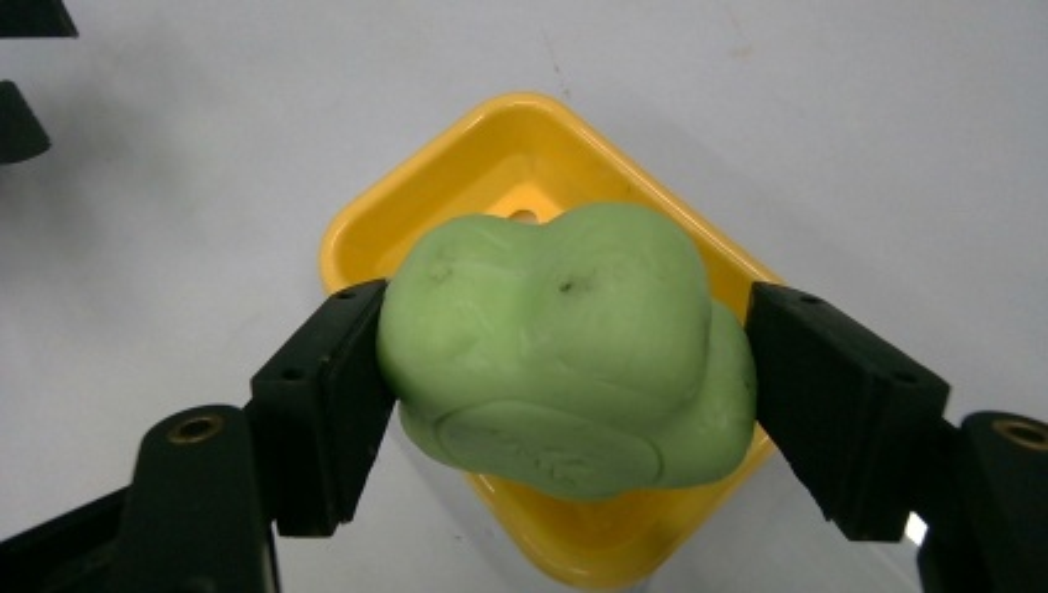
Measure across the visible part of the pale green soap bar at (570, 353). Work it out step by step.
Actual span ≈ 5.9 cm
Opposite edges: (385, 371), (744, 337)
Span in the image = sqrt((744 - 385)^2 + (371 - 337)^2) = 361 px
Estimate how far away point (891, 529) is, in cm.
7.0
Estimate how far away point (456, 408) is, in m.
0.077
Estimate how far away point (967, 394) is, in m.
0.155
